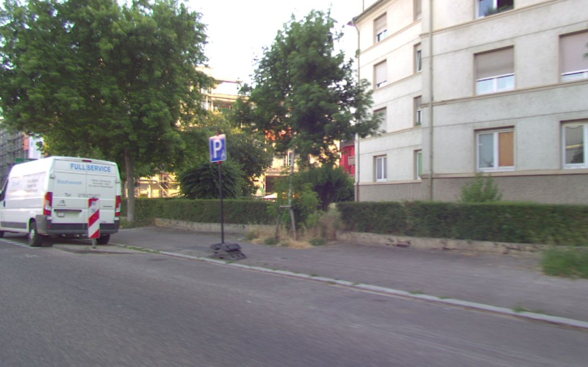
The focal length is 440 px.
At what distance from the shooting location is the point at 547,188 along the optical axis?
15.2m

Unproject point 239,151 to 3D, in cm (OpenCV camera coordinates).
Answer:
(-452, -264, 3815)

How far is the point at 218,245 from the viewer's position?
1328 centimetres

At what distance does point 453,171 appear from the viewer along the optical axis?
1783 centimetres

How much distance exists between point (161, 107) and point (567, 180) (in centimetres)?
1574

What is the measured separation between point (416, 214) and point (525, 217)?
2846 millimetres

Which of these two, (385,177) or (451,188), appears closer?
(451,188)

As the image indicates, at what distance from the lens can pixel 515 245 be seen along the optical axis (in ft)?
30.6

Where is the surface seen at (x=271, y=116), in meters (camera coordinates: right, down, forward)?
(-0.61, -1.85, 12.77)

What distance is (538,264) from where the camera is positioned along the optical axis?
8686 mm

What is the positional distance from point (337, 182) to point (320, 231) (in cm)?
401

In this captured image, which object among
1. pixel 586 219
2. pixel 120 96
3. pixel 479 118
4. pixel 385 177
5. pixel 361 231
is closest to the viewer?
pixel 586 219

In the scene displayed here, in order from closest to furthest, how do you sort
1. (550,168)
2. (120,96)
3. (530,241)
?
(530,241) → (550,168) → (120,96)

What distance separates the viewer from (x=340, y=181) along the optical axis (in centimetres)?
1696

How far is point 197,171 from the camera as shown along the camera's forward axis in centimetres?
2558

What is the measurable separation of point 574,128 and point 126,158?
1971 centimetres

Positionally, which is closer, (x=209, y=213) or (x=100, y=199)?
(x=100, y=199)

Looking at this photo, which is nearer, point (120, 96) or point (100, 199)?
point (100, 199)

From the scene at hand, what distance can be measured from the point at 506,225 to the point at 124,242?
1172 centimetres

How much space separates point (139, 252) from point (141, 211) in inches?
397

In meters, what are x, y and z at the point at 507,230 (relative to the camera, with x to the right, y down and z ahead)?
(4.80, 1.03, 9.61)

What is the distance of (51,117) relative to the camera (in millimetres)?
17885

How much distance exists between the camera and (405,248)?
11.3 m
